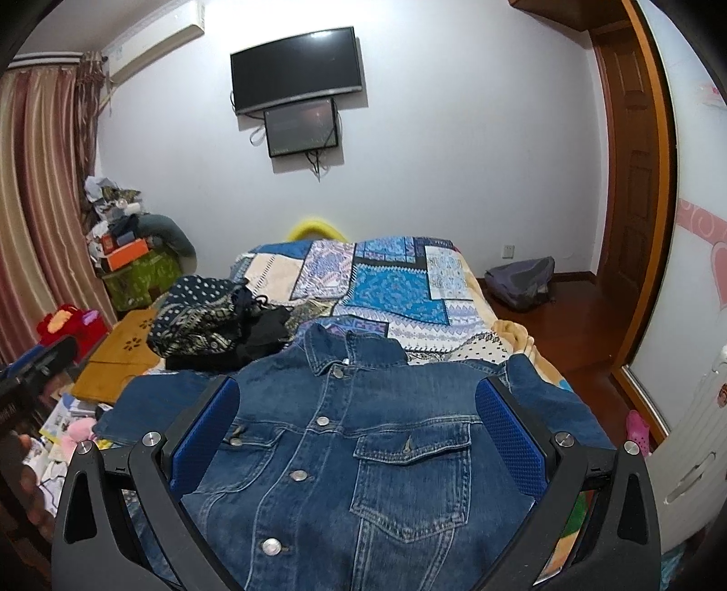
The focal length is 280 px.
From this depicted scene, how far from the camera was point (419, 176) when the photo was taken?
143.2 cm

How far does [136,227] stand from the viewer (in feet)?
4.061

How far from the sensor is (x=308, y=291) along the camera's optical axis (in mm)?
785

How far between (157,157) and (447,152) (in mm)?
1825

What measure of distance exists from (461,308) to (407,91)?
1266mm

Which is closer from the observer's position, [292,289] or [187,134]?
[292,289]

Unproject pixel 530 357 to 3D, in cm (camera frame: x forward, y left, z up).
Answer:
(42.0, -30.9, -9.8)

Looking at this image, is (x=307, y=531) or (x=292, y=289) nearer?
(x=307, y=531)

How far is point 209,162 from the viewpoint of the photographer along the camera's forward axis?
139.0 cm

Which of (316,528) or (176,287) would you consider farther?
(176,287)

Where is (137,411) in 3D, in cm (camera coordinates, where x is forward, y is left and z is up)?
(38.9, 41.6, -21.0)

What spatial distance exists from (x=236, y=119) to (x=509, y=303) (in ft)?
6.223

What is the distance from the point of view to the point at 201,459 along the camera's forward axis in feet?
0.231

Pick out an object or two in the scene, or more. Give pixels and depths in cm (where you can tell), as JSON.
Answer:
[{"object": "grey bag", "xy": [522, 280], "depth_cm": 137.9}, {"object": "red plush toy", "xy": [68, 323]}, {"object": "dark blue button-front denim jacket", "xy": [354, 459], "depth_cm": 28.3}, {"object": "striped pink curtain", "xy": [32, 204]}, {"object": "black flat television", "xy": [295, 68], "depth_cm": 107.6}, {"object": "smaller dark screen", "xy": [302, 127], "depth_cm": 125.0}]

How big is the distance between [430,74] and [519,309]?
56.10 inches

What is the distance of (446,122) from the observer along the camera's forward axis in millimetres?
1267

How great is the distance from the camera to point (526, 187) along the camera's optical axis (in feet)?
4.607

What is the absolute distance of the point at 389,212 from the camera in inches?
60.96
